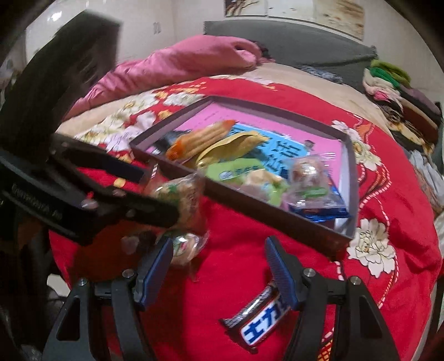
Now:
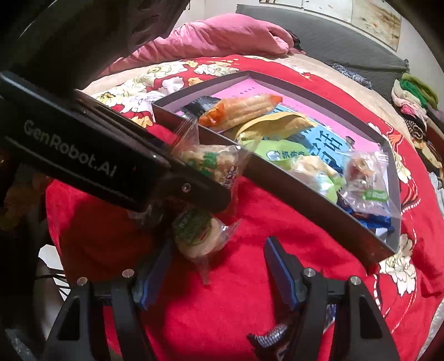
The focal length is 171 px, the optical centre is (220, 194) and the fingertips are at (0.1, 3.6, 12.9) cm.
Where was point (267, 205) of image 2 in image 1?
[225, 216]
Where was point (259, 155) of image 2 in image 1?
[210, 178]
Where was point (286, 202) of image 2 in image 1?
[241, 211]
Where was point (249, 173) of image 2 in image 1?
[209, 194]
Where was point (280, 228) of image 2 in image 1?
[239, 233]
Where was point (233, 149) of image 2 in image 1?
[190, 177]
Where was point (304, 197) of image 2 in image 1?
[252, 205]
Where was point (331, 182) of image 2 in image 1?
[275, 188]
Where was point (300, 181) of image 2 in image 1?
[244, 193]
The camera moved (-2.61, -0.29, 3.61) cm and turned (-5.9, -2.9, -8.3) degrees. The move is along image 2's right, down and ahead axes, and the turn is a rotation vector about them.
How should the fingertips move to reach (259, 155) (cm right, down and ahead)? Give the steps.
In image 1: (210, 178)
Lens distortion: small
With the camera's turn undone = (210, 178) rotated by (5.9, 2.9, 8.3) degrees = (222, 159)
Shift in x = 222 - 259 = -37 px
Pixels from centre = 222 - 220 = 2 px
Depth = (focal length * move right - pixels from centre * move ahead) / shift = (171 * (-2.61) - 2 * 3.61) / (-37) = (-446.31 - 7.22) / (-37) = -453.53 / (-37) = 12.3 cm
Right of the camera: about 2.9 cm
Down from the camera: about -2.9 cm
Offset = (right, down, depth) - fingertips = (2.9, -2.9, 12.3) - (0.1, 3.6, 12.9) = (2.8, -6.5, -0.6) cm
Between the fingers? no
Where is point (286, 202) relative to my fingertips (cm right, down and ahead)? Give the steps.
In image 1: (241, 211)
Lens distortion: too large to triangulate
Depth: about 12.9 cm
Right of the camera: about 5.3 cm
Down from the camera: about 0.6 cm
Offset = (right, down, depth) - fingertips = (5.3, 0.6, 12.9) - (0.1, 3.6, 12.9) = (5.2, -3.0, 0.0) cm
Between the fingers? no
